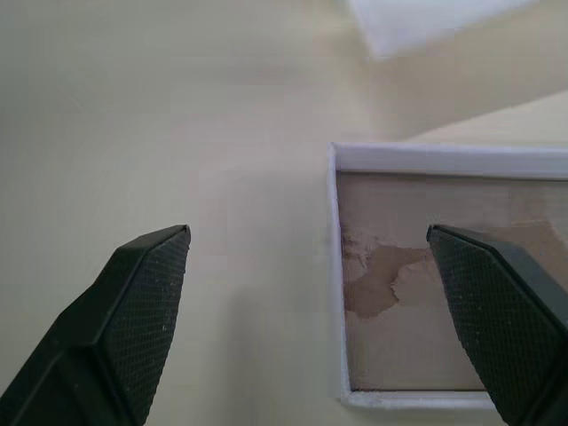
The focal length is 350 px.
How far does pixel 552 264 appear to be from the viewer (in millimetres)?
135

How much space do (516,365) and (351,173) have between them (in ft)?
0.309

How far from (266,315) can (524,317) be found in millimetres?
85

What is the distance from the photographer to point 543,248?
13.7 cm

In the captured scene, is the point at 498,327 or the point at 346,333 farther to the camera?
the point at 346,333

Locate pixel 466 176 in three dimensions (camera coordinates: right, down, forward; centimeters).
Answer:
(8.0, -1.6, 14.8)

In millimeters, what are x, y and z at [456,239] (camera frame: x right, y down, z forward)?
(44, 6, 86)

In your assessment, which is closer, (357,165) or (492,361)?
(492,361)

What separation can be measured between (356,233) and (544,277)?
7.2cm

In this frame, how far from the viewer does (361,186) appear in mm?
143

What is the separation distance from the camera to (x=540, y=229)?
0.141 m

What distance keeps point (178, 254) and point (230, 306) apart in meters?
0.044

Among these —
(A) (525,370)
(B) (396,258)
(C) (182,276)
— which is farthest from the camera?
(B) (396,258)

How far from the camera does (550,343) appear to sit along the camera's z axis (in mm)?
58

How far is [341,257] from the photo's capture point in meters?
0.129

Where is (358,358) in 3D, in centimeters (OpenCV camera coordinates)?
(2.6, 4.7, 11.3)

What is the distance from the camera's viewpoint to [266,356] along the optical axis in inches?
4.83

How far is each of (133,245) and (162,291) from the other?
1.3 cm

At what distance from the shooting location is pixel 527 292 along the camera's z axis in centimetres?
6.1

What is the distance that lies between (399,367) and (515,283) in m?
0.060

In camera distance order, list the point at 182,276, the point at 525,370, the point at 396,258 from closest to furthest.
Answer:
the point at 525,370 → the point at 182,276 → the point at 396,258

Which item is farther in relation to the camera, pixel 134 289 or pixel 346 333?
pixel 346 333

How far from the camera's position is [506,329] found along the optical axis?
6.6 cm
